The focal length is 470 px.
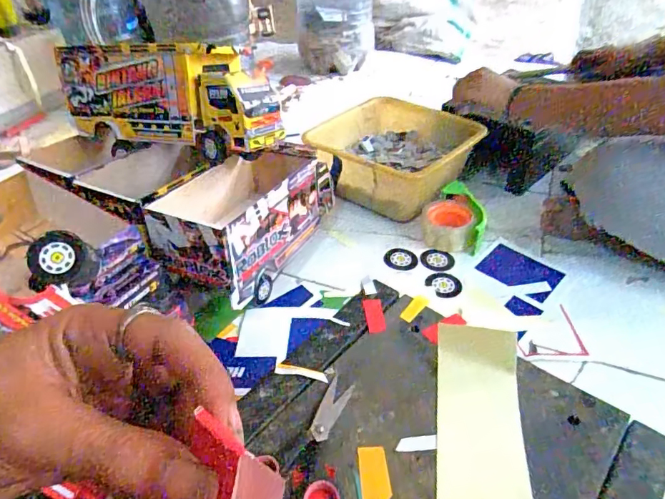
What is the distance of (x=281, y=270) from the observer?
743 millimetres

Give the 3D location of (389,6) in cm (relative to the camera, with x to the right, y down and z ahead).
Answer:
(16.2, -69.1, 134.4)

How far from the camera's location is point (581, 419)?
13.47 inches

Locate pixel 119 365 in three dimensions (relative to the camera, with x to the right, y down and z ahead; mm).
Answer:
(-81, 44, 178)

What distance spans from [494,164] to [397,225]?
22.9 centimetres

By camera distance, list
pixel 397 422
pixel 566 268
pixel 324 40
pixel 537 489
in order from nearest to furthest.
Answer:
pixel 537 489 → pixel 397 422 → pixel 566 268 → pixel 324 40

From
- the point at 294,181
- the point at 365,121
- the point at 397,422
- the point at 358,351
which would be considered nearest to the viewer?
the point at 397,422

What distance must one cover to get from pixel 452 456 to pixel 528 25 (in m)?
1.823

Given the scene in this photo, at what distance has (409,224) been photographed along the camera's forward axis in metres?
0.819

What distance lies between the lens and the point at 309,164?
0.679m

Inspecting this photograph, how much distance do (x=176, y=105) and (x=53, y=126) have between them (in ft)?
2.199

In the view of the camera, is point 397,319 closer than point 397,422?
No

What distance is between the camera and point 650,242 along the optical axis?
0.688 metres

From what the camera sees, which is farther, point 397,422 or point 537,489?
point 397,422

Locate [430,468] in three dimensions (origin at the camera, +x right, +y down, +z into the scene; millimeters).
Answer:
(67, 149, 321)

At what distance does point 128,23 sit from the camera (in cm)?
113.4

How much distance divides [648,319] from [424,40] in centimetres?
99.2

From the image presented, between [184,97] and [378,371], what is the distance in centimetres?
45.3

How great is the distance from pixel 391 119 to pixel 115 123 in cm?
49.1

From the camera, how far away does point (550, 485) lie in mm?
310

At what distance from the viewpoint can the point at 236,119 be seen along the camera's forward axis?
617 mm

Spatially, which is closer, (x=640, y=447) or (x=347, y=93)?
(x=640, y=447)

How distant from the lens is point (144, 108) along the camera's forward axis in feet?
2.138
